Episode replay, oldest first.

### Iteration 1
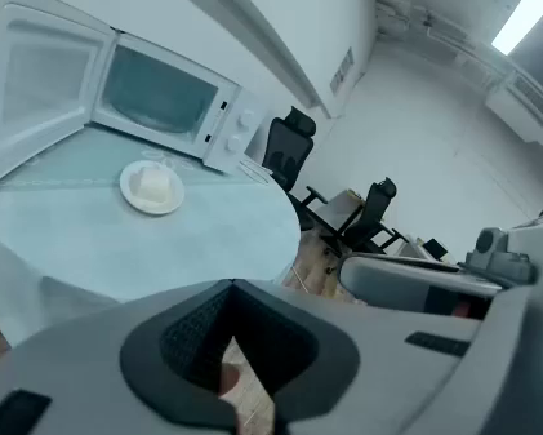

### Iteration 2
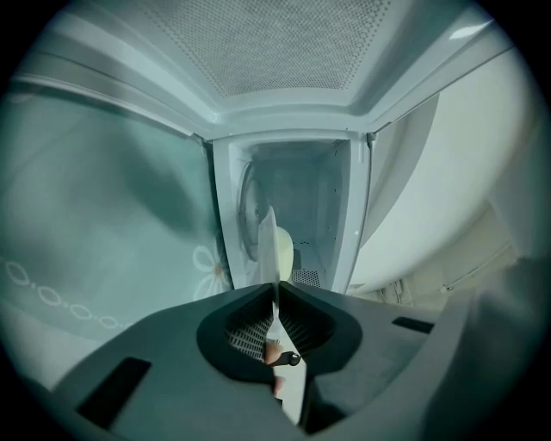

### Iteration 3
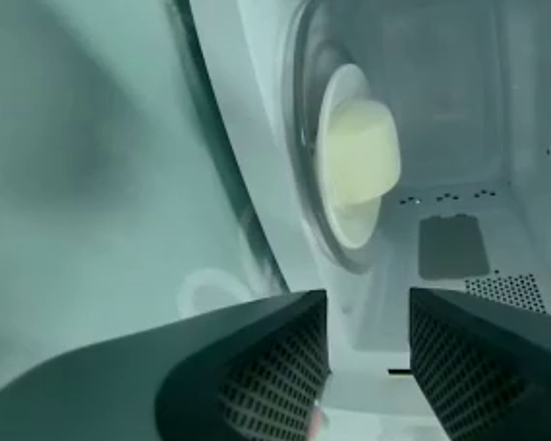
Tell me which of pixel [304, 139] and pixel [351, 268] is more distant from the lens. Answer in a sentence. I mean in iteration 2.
Pixel [351, 268] is more distant.
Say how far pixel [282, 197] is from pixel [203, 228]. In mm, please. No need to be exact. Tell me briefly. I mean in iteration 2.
Roughly 295 mm.
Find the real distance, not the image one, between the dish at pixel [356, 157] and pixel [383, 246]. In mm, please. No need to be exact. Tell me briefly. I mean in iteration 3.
Straight line: 179 mm.
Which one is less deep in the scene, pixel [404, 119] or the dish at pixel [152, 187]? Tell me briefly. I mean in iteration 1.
Closer: the dish at pixel [152, 187]
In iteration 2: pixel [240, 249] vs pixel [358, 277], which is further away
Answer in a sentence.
I'd go with pixel [358, 277].
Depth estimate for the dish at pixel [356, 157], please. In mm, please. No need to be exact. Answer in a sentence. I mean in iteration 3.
The dish at pixel [356, 157] sits about 166 mm away.
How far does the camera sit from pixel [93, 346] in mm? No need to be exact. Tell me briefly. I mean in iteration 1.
40 mm or so.
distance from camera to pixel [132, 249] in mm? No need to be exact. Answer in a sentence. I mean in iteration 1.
The camera is 218 mm from pixel [132, 249].
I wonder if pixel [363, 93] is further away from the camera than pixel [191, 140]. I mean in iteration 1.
Yes.
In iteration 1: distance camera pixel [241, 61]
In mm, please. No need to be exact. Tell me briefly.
Roughly 966 mm from the viewpoint.
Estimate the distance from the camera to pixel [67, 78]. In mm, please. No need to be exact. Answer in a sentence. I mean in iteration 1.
It's about 169 mm away.
